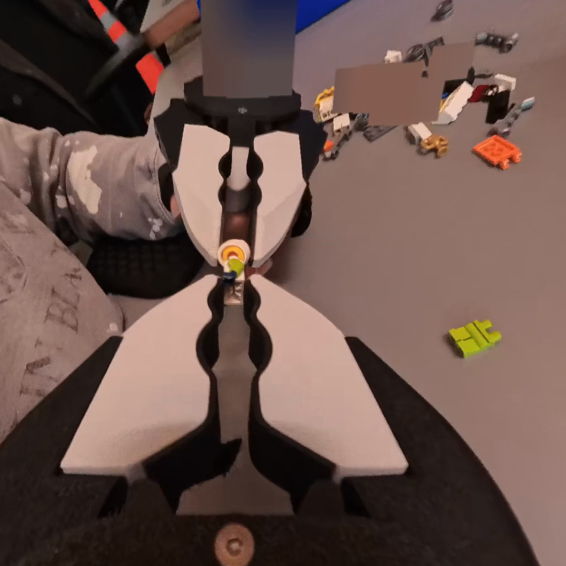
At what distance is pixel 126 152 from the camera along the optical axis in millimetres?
336

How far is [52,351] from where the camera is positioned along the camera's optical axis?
25.0cm

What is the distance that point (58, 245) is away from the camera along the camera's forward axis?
302 millimetres

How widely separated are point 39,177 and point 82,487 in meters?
0.392

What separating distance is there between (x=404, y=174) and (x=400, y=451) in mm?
270

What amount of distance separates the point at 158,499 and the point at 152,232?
0.330m

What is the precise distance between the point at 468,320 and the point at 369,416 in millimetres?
172

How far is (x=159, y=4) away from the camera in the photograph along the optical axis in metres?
0.695

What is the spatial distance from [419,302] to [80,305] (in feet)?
0.891

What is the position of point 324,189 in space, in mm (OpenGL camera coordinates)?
(34, 84, -327)

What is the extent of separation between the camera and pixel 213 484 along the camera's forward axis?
0.221m

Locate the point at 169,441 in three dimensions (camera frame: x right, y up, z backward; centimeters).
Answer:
(-2.2, -3.1, -6.4)

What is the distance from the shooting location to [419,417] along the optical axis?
76 mm

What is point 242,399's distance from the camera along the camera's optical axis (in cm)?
24.7

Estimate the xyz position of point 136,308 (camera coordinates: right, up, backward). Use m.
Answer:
(-0.153, -0.027, -0.343)

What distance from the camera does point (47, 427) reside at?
0.206 feet

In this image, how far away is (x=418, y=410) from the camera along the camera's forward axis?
0.078 metres

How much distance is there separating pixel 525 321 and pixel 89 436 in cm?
22.5
